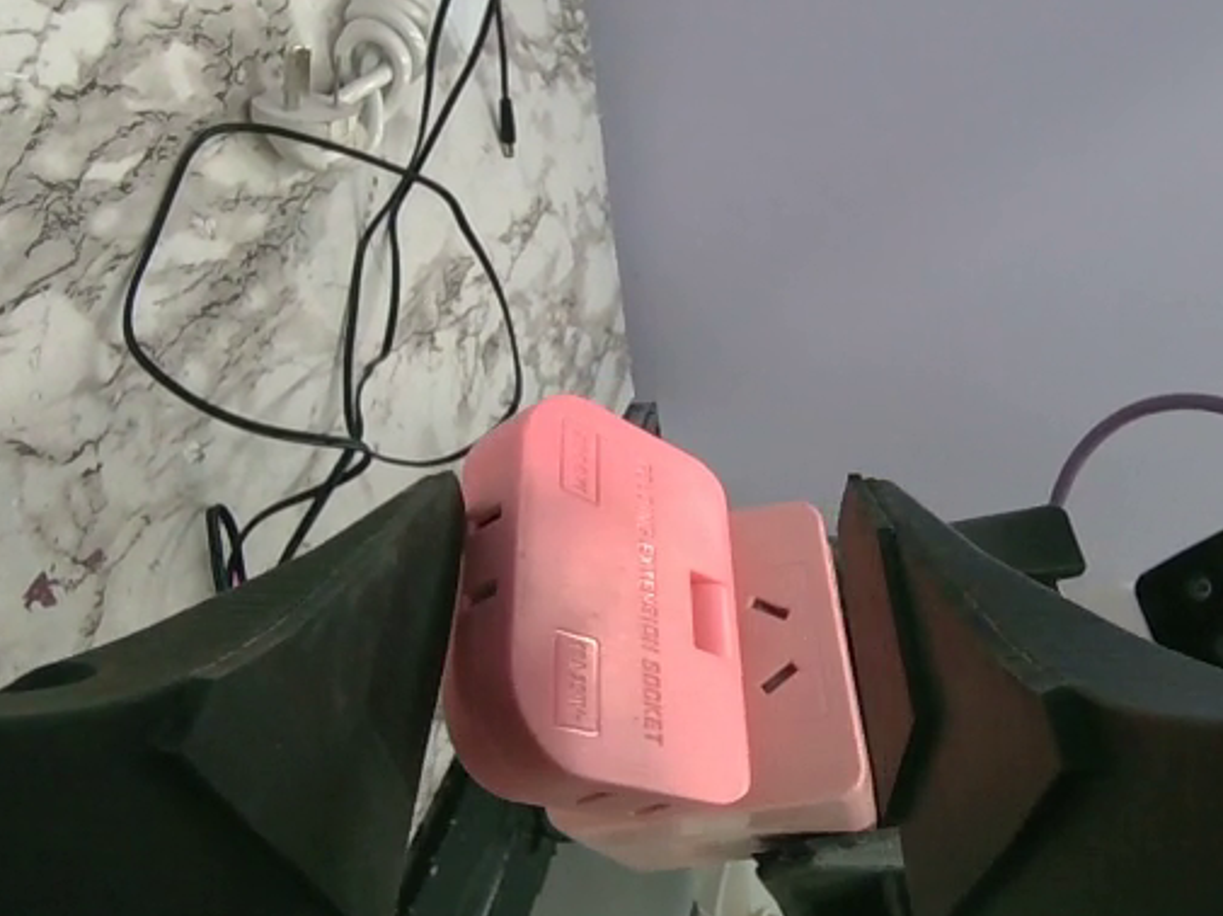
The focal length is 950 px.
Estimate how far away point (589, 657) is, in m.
0.149
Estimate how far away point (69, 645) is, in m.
0.234
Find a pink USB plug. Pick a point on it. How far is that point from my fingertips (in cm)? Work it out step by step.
Where the fingertips would meet: at (657, 498), depth ≈ 14.9 cm
Pink USB plug: at (592, 674), depth ≈ 14.8 cm
Forward = object depth - fingertip depth = 14.8 - 14.9 = -0.1 cm
Right of the fingertips ≈ -1.0 cm
Down from the fingertips ≈ 2.7 cm
Straight-line distance = sqrt(forward^2 + right^2 + down^2) = sqrt((-0.1)^2 + (-1.0)^2 + 2.7^2) = 2.9 cm
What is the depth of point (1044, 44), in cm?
70.4
